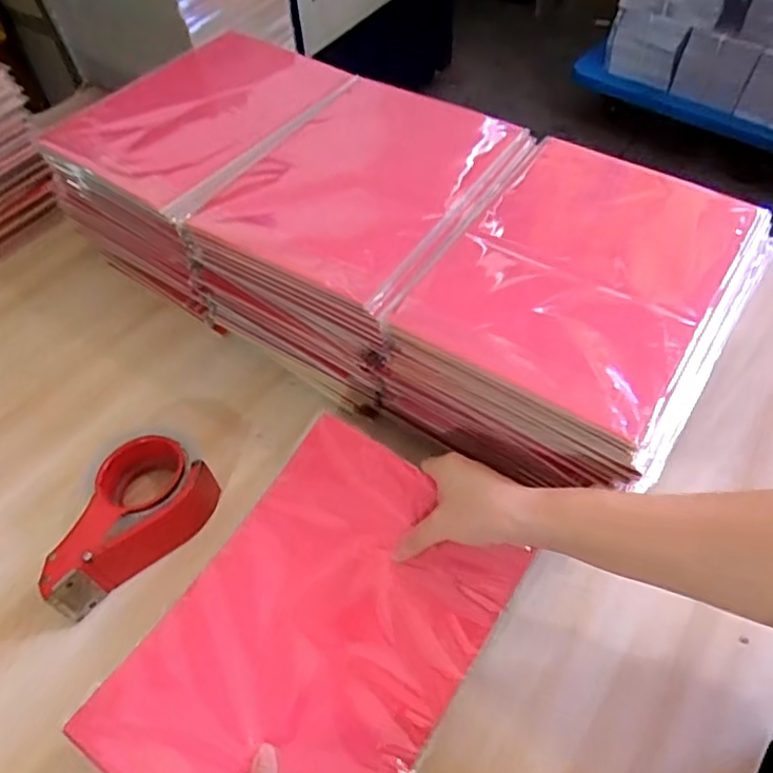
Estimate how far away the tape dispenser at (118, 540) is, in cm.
55.7
